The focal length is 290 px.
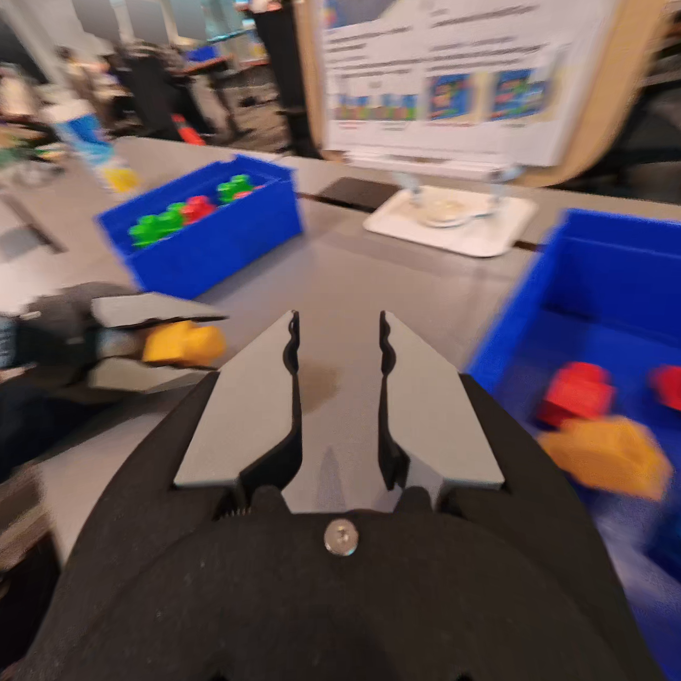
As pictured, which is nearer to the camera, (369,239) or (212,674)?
(212,674)

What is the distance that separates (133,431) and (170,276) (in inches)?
8.43

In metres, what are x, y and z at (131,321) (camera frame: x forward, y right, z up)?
(0.230, -0.168, 0.015)

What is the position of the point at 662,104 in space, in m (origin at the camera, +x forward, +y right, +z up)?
(2.208, 2.490, 1.827)

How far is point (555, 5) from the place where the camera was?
0.22m

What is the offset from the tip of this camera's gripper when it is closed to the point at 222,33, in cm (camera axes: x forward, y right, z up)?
(466.7, -198.3, 517.0)

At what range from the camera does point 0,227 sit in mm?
871

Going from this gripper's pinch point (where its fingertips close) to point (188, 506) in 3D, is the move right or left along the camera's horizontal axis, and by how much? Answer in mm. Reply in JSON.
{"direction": "left", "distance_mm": 30}

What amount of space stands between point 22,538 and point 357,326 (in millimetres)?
1513

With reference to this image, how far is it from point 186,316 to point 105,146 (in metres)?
0.84

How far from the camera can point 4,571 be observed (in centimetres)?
39.0

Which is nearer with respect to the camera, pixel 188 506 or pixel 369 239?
pixel 188 506

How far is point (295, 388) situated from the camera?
0.09m

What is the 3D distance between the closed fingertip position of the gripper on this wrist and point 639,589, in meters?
0.25

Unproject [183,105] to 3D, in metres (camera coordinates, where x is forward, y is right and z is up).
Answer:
(3.660, -2.006, 3.015)

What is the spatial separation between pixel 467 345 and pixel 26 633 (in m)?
0.56

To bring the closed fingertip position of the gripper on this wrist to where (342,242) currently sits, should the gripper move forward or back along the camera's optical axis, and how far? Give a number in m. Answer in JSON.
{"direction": "forward", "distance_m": 0.330}

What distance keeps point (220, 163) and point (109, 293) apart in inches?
17.65

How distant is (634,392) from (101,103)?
679.4 cm

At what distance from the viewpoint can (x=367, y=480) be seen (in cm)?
24.3

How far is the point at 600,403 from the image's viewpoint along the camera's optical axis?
0.21 m

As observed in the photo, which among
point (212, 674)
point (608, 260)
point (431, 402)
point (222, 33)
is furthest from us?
point (222, 33)

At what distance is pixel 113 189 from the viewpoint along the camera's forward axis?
0.78 m

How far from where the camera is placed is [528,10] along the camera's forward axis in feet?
0.75

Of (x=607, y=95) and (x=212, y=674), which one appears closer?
(x=212, y=674)

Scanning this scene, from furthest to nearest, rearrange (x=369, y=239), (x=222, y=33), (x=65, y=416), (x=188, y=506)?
(x=222, y=33)
(x=369, y=239)
(x=65, y=416)
(x=188, y=506)

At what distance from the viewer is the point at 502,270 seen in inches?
14.67
